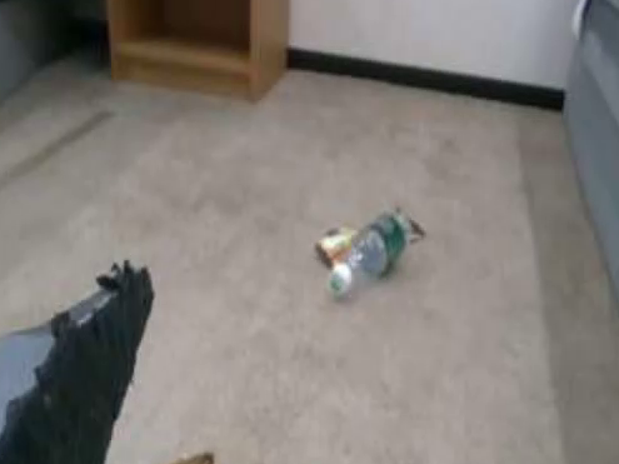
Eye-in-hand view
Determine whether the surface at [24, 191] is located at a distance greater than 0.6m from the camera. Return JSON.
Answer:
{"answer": true}
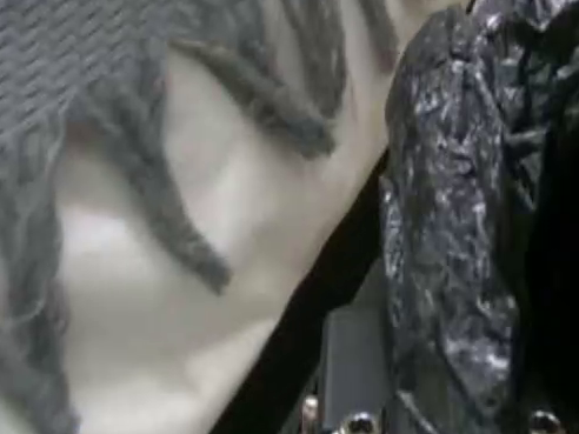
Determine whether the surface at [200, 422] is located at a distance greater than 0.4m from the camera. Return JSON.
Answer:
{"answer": false}
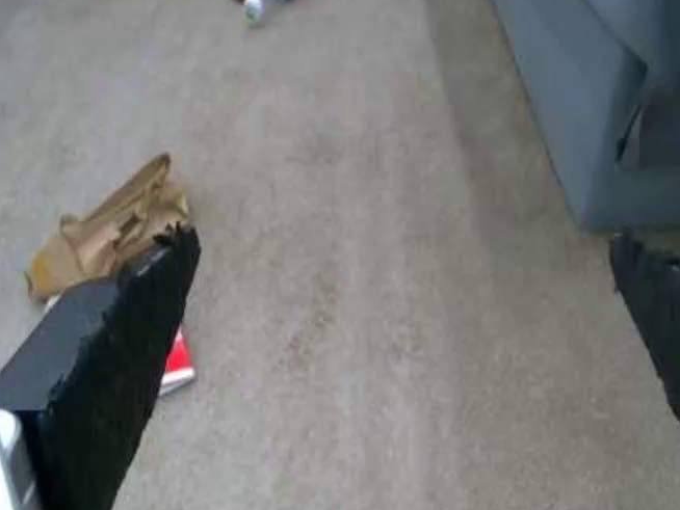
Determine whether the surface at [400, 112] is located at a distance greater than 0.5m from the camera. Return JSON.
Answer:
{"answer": true}
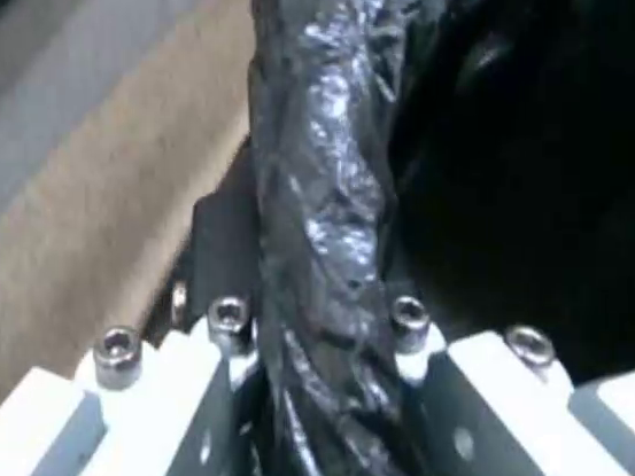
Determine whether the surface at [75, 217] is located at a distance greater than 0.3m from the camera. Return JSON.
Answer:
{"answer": true}
